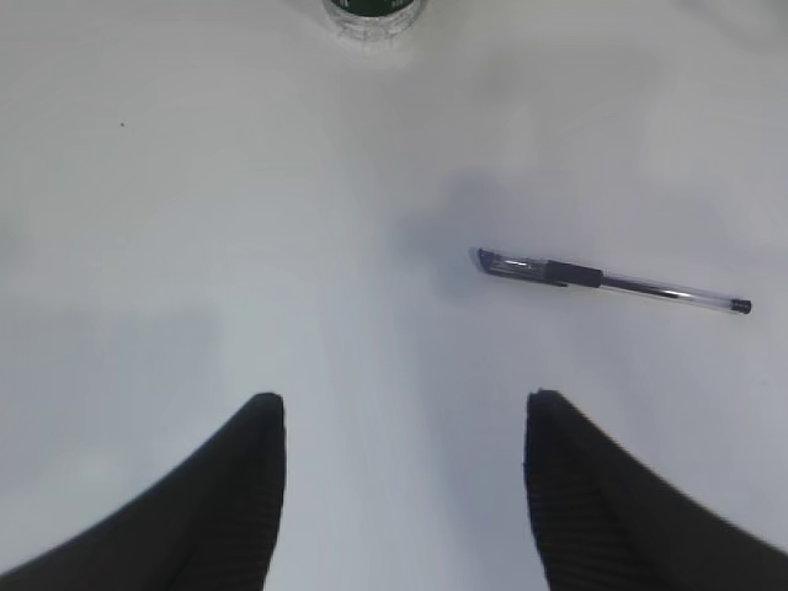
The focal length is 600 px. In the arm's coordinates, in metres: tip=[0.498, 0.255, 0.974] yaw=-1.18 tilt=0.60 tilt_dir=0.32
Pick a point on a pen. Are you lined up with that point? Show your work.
Pen: pixel (548, 271)
Spot straight below the gripper: (381, 422)
Gap right in the image ≈ 0.089 m
Gap up in the image ≈ 0.081 m
Image right, in the arm's axes = (cos(yaw), sin(yaw)) = (cos(-1.18), sin(-1.18)) = (0.381, -0.925)
Image up, in the arm's axes = (-sin(yaw), cos(yaw)) = (0.925, 0.381)
Move = gap right · image right + gap up · image up = 0.089 · (0.381, -0.925) + 0.081 · (0.925, 0.381) = (0.109, -0.051) m
Goal = tip + move = (0.498, 0.255) + (0.109, -0.051) = (0.607, 0.204) m
Distance to move = √(0.109² + (-0.051)²) = 0.120 m
Lined up (within 0.02 m)? 0.120 ≥ 0.02, so no
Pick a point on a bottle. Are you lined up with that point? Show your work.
Bottle: pixel (367, 25)
Spot straight below the gripper: (381, 422)
Gap right in the image ≈ -0.013 m
Gap up in the image ≈ 0.221 m
Image right, in the arm's axes = (cos(yaw), sin(yaw)) = (cos(-1.18), sin(-1.18)) = (0.381, -0.925)
Image up, in the arm's axes = (-sin(yaw), cos(yaw)) = (0.925, 0.381)
Move = gap right · image right + gap up · image up = -0.013 · (0.381, -0.925) + 0.221 · (0.925, 0.381) = (0.199, 0.096) m
Goal = tip + move = (0.498, 0.255) + (0.199, 0.096) = (0.697, 0.351) m
Distance to move = √(0.199² + 0.096²) = 0.221 m
Lined up (within 0.02 m)? 0.221 ≥ 0.02, so no
